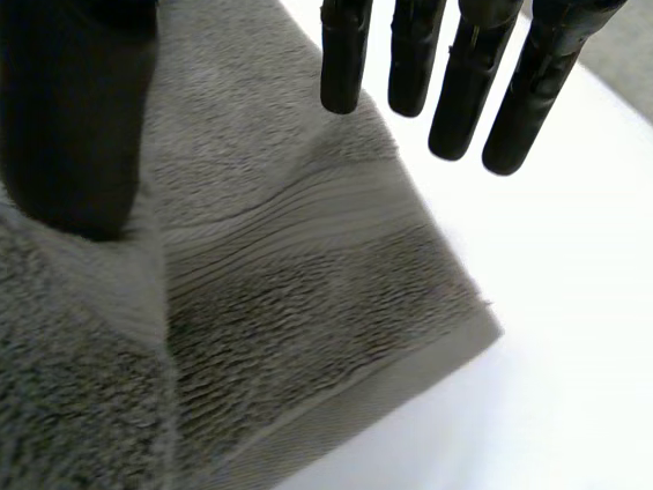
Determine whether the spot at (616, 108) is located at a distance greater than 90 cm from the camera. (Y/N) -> N
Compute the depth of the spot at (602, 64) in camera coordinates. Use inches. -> roughly 21 in
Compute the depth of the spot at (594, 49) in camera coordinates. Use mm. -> roughly 522 mm
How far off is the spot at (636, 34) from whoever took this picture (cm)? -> roughly 49 cm
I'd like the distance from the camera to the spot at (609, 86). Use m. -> roughly 0.53 m
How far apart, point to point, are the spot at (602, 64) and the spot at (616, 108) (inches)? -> roughly 3 in
